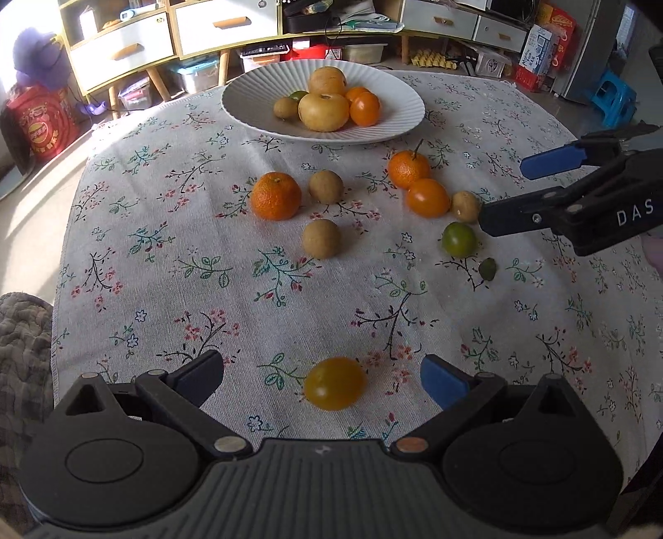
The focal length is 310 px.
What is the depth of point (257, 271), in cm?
20.0
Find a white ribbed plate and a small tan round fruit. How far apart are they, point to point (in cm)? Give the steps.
White ribbed plate: at (249, 98), depth ~ 27.8 cm
Small tan round fruit: at (321, 236), depth ~ 19.4 cm
Offset across the image ~ 18.3 cm
Depth offset = 27.8 - 19.4 = 8.4 cm
Straight-line distance = sqrt(offset across the image**2 + depth offset**2) = sqrt(18.3**2 + 8.4**2) = 20.1 cm
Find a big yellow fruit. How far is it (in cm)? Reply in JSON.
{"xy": [327, 79], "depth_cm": 26.8}
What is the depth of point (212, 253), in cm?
20.2
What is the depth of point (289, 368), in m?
0.168
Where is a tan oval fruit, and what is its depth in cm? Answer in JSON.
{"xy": [325, 113], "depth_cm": 25.5}
